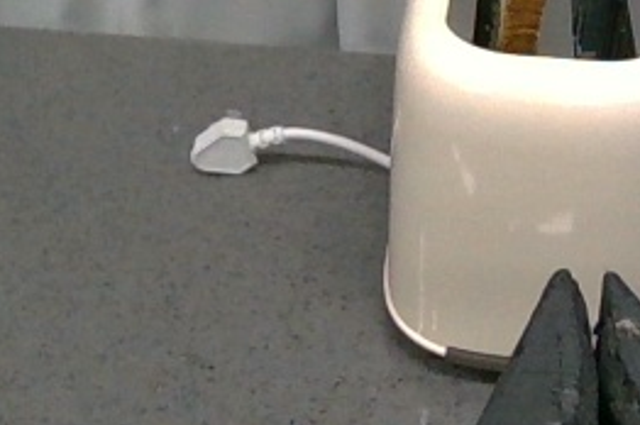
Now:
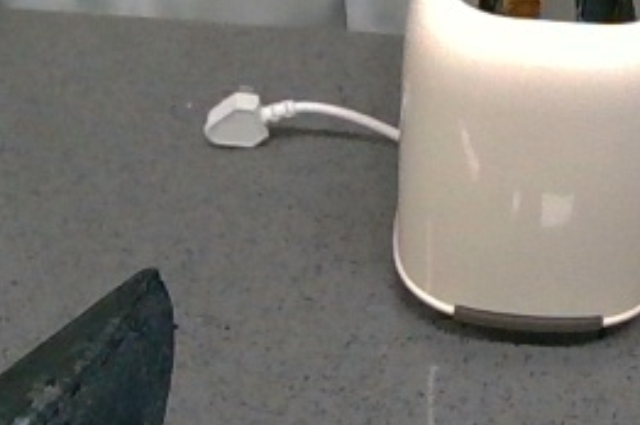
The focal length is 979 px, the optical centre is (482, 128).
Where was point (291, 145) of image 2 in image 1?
[280, 172]
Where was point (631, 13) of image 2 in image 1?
[631, 44]
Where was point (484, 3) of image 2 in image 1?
[479, 33]
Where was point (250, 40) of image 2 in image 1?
[239, 59]
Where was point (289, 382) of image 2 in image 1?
out of view
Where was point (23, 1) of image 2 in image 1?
[7, 18]
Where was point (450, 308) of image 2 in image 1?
[442, 350]
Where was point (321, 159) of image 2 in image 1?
[310, 187]
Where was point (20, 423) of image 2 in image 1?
on the gripper
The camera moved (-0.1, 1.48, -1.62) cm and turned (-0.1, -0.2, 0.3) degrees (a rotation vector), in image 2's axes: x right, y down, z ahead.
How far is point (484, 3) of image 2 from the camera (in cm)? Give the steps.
In image 1: (479, 33)
Lens distortion: small
With the camera's turn undone = (479, 33) rotated by (0.1, 0.2, -0.3) degrees = (482, 31)
Parallax in y = 31 - 3 = 28 px
Pixels from centre = 31 - 128 = -97 px
Depth = (focal length · move down - pixels from centre · move ahead) / parallax = (979 · 1.48 - (-97) · (-1.62)) / 28 = (1448.92 - 157.14) / 28 = 1291.78 / 28 = 46.1 cm
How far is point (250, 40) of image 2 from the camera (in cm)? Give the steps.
In image 1: (239, 59)
Lens distortion: small
With the camera's turn undone = (239, 59) rotated by (0.1, 0.2, -0.3) degrees = (242, 59)
Parallax in y = 59 - 40 = 19 px
Pixels from centre = 59 - 128 = -69 px
Depth = (focal length · move down - pixels from centre · move ahead) / parallax = (979 · 1.48 - (-69) · (-1.62)) / 19 = (1448.92 - 111.78) / 19 = 1337.14 / 19 = 70.4 cm
